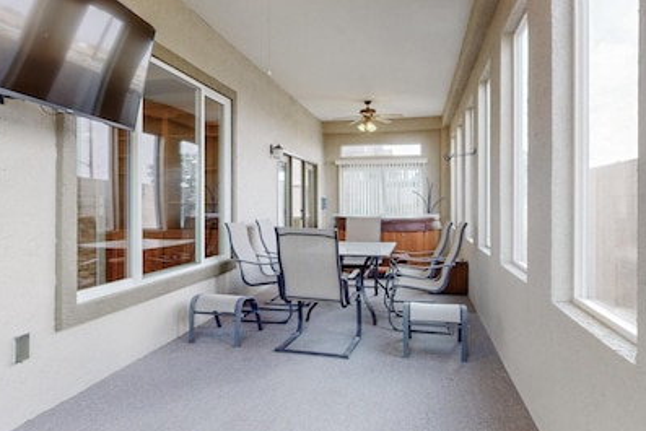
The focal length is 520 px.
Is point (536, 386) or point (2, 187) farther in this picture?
point (536, 386)

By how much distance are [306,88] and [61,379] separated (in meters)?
5.91

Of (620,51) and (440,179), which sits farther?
(440,179)

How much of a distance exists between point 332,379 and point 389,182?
8184 mm

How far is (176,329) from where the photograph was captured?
4.31m

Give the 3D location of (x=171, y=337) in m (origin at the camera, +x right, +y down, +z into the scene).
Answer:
(-1.26, 1.01, 4.22)

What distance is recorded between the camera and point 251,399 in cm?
311

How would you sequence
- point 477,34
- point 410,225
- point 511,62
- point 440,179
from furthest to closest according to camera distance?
point 440,179 → point 410,225 → point 477,34 → point 511,62

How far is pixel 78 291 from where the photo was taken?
314cm

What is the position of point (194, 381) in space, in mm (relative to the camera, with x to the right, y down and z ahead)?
(-845, 1081, 3348)

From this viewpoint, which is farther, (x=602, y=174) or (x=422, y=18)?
(x=422, y=18)

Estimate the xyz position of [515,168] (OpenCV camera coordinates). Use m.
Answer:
(1.36, -0.34, 4.03)

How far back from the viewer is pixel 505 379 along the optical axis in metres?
3.61

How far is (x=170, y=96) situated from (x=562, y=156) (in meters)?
3.17

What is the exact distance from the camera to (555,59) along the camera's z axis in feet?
8.39

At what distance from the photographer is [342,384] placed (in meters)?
3.43

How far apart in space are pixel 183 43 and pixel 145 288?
82.9 inches

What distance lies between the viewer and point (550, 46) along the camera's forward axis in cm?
259

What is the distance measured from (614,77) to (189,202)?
3.67 metres

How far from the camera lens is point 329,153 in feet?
37.6

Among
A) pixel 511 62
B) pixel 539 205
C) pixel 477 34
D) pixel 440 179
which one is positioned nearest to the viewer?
pixel 539 205

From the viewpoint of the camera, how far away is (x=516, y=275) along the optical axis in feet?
11.8

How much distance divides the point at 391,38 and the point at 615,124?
3.86 metres
